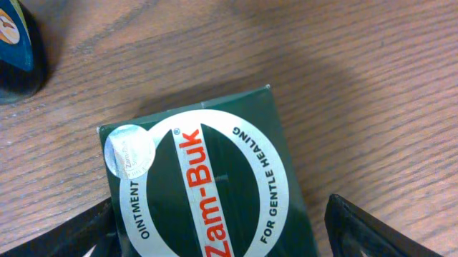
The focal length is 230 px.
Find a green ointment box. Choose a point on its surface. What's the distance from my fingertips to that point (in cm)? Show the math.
Where the fingertips would meet: at (226, 212), depth ≈ 9.5 cm
Green ointment box: at (205, 190), depth ≈ 7.4 cm
Ahead = object depth - fingertip depth = 7.4 - 9.5 = -2.1 cm
Right of the fingertips ≈ -0.7 cm
Down from the fingertips ≈ -1.5 cm
Straight-line distance = √(ahead² + right² + down²) = √((-2.1)² + (-0.7)² + (-1.5)²) = 2.7 cm
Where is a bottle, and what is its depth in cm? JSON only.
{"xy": [23, 58], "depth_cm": 8.8}
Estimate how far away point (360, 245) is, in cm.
7.3
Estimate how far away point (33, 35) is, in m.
0.101
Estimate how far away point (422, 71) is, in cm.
11.1
